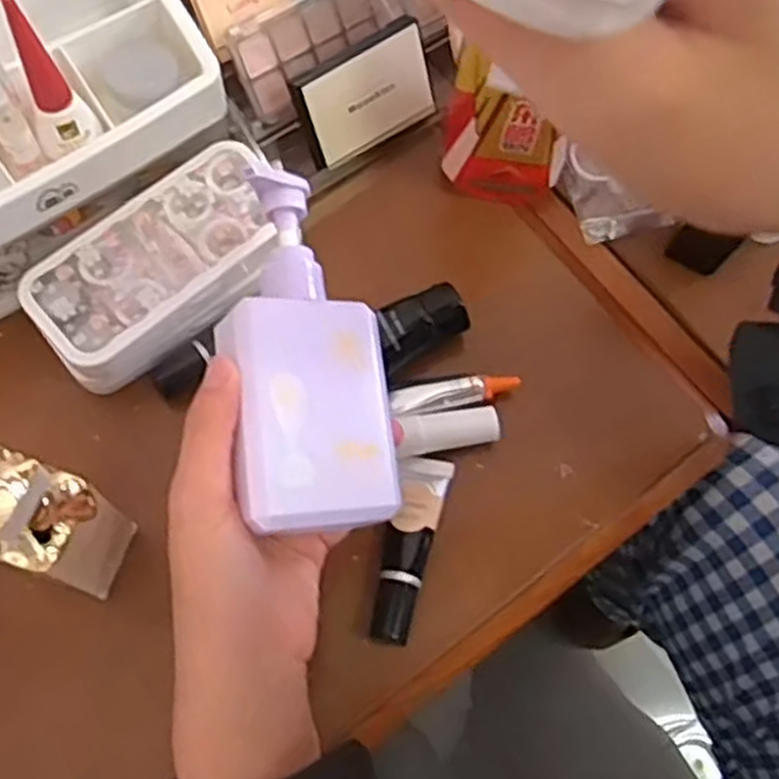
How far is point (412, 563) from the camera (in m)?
0.370
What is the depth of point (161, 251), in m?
0.402
